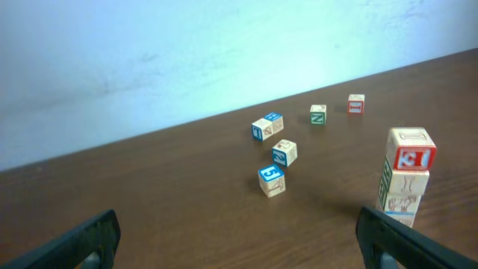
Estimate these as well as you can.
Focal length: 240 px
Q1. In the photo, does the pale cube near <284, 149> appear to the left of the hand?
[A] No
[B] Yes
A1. A

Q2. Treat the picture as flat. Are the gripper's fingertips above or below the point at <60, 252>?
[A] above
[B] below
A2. A

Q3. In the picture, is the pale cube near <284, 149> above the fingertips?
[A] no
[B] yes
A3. B

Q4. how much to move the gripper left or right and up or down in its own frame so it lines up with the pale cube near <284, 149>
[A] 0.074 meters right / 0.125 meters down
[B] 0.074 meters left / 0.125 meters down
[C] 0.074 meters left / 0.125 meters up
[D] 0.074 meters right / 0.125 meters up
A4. A

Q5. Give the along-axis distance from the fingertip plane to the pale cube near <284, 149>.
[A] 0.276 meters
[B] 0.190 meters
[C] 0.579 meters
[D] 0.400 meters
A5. A

